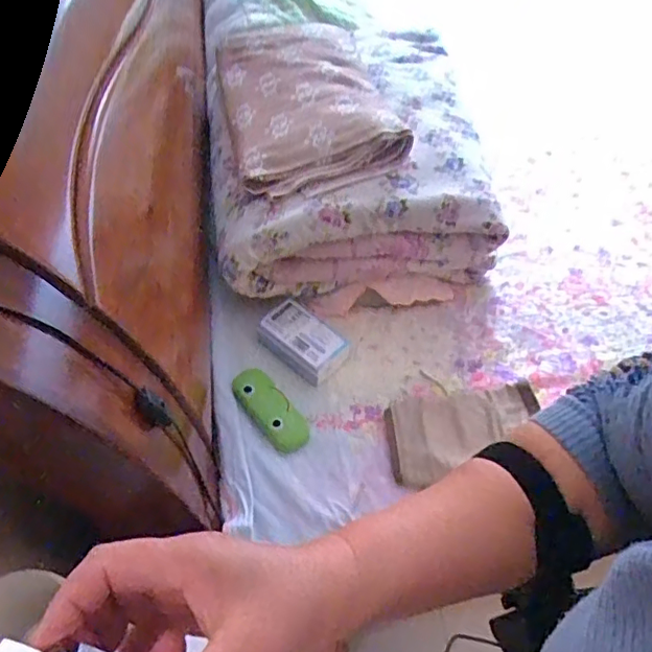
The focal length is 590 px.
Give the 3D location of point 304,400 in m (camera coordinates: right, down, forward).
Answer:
(-0.036, 0.126, 0.999)

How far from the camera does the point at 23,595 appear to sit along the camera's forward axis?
583 mm

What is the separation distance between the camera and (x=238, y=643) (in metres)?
0.255

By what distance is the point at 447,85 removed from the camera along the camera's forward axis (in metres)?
1.165

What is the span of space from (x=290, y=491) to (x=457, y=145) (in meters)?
0.654

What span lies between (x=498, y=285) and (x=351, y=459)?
483 millimetres

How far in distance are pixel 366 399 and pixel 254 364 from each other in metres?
0.200

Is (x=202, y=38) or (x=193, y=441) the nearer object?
(x=193, y=441)

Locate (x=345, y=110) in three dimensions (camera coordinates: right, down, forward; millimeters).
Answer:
(33, -368, 1007)

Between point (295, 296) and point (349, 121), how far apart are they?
312 millimetres

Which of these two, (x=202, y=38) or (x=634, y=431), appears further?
(x=202, y=38)

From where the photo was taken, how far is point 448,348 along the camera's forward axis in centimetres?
107.6

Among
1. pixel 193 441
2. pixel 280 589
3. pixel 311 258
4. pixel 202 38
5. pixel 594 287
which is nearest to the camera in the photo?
pixel 280 589

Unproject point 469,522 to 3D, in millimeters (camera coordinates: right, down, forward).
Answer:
(79, 109, 325)

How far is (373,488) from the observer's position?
2.955 feet

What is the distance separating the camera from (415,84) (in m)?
1.149

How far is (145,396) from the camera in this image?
633mm

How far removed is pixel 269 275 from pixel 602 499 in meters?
0.760

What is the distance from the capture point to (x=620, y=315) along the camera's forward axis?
1115 millimetres

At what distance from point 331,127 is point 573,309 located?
567 millimetres

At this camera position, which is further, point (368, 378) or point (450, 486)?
point (368, 378)

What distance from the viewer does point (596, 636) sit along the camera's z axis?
0.226m

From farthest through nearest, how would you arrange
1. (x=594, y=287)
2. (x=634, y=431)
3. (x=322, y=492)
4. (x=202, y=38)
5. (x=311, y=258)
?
(x=202, y=38)
(x=594, y=287)
(x=311, y=258)
(x=322, y=492)
(x=634, y=431)
